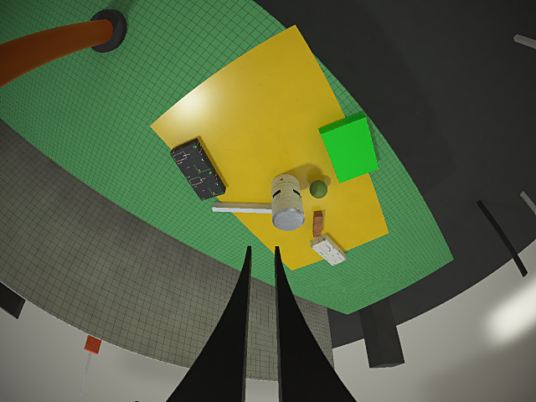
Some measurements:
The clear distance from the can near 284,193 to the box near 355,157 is 88mm.
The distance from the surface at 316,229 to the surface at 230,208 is 241mm.
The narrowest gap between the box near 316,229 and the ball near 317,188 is 69mm.
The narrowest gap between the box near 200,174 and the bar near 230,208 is 31mm.
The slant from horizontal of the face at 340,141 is 0°.
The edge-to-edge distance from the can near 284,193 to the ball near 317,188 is 23mm.
